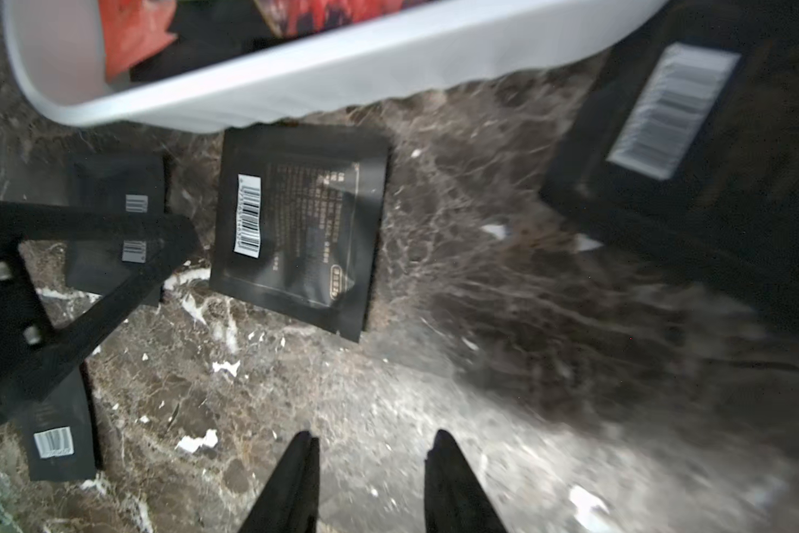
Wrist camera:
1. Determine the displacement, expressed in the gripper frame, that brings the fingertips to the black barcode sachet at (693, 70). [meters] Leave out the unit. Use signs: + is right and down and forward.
+0.10, -0.08, +0.06
